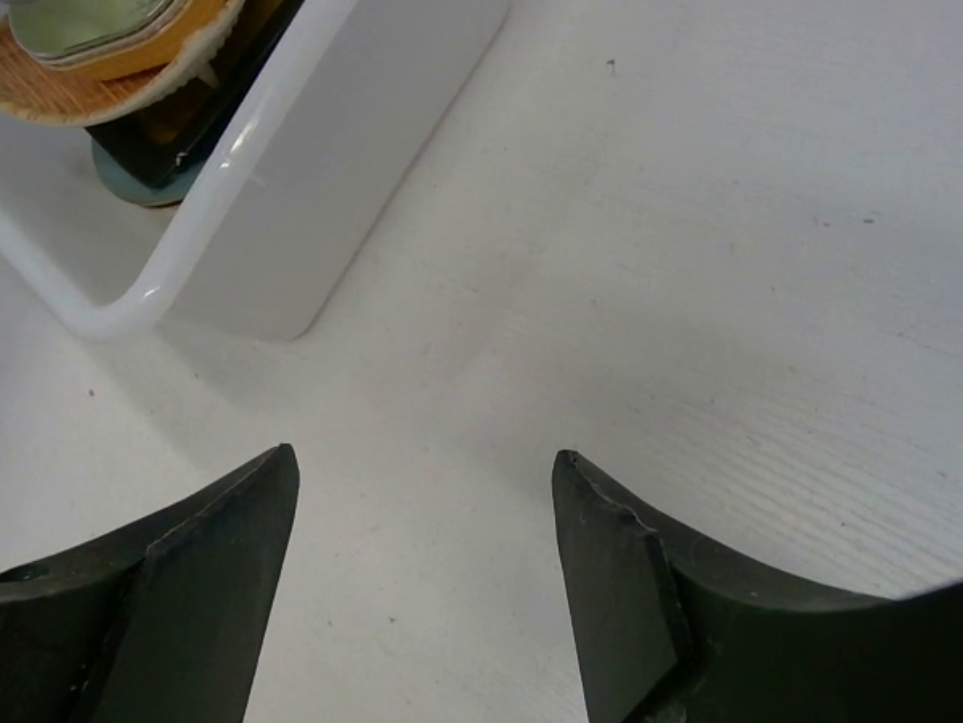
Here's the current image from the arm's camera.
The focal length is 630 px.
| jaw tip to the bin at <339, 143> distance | 8.2 inches. |
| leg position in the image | No leg in this image. |
